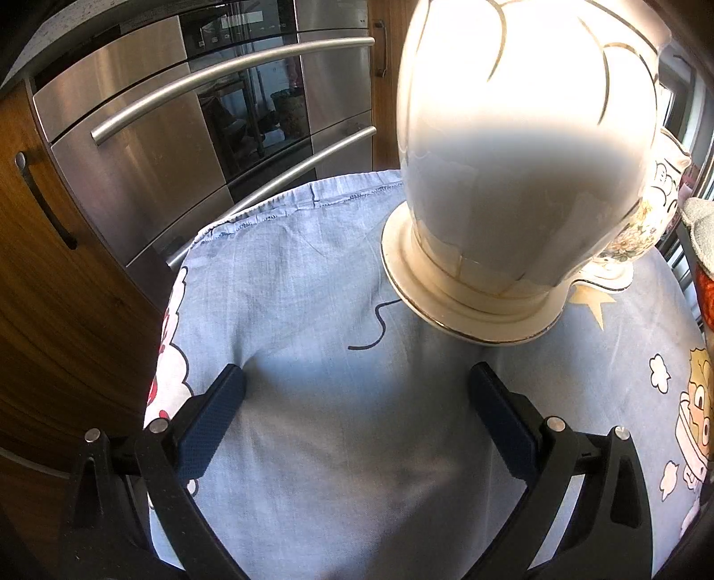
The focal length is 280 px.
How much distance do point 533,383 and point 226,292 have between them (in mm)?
157

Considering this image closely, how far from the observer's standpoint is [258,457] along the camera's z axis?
0.296 ft

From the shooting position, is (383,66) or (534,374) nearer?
(534,374)

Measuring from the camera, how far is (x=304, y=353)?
11.4 centimetres

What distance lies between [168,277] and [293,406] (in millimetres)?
380

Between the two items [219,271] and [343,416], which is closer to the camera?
[343,416]

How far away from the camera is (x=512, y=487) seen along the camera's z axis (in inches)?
3.10

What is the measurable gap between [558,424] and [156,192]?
1.410 ft

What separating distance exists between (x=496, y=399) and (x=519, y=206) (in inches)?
2.59

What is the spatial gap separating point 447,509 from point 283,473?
0.214 ft

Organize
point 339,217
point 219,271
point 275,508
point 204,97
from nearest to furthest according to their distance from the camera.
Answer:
point 275,508
point 219,271
point 339,217
point 204,97

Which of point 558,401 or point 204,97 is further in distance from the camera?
point 204,97

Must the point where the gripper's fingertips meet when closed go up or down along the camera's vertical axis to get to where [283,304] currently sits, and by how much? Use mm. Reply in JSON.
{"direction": "up", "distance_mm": 30}

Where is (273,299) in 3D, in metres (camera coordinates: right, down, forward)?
(-0.038, 0.003, 0.128)

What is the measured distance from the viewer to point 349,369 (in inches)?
4.36

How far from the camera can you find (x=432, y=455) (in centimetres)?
9.1

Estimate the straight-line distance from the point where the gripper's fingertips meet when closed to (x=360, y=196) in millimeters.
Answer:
106

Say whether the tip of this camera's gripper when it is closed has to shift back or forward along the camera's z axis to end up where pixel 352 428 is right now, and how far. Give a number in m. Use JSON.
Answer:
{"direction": "back", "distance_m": 0.034}

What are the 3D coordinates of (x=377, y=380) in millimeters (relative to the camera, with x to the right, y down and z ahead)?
(10, 36, 108)

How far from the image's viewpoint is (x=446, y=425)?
9.7 cm

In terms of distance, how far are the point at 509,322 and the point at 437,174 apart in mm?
72

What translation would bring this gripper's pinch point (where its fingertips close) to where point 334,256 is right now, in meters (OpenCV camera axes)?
(-0.010, -0.054, 0.014)

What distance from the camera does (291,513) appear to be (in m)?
0.077

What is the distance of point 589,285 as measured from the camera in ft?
0.379

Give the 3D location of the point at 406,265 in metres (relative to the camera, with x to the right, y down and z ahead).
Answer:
(0.024, -0.013, 0.123)

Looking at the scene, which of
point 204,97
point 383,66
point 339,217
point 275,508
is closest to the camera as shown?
point 275,508

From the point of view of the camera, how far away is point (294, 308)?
0.126 metres
